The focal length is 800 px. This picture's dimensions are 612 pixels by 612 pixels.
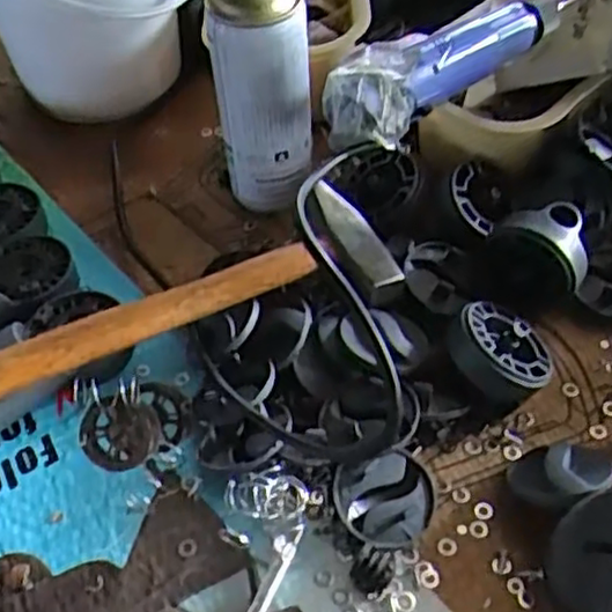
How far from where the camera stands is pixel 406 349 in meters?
0.484

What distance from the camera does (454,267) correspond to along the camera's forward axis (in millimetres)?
540

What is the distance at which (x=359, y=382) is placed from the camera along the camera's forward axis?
0.481 metres

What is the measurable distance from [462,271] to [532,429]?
0.116 m

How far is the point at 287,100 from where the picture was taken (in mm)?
545

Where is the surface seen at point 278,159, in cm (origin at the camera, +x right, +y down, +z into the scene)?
(-2.0, -10.5, 57.6)

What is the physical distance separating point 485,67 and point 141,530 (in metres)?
0.388

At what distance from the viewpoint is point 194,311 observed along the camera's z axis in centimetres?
48.9

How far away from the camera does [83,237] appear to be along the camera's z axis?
0.609m

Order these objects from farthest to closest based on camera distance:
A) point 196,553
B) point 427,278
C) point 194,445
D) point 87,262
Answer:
point 87,262 → point 427,278 → point 194,445 → point 196,553

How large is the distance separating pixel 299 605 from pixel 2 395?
0.203 meters

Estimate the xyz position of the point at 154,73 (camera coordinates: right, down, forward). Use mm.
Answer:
(-134, -205, 714)

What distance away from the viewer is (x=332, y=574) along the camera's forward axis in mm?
430

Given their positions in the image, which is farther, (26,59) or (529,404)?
(26,59)

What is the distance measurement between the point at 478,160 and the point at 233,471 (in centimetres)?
29.0

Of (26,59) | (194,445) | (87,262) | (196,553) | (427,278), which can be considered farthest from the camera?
(26,59)

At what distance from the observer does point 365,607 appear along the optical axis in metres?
0.415

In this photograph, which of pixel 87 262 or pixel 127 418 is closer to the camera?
pixel 127 418

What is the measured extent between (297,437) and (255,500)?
0.041m

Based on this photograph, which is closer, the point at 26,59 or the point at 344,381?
the point at 344,381

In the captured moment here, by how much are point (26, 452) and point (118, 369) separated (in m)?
0.078

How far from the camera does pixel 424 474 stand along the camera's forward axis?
1.497 ft

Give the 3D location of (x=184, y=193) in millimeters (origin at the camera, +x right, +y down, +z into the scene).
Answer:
(-98, -90, 647)
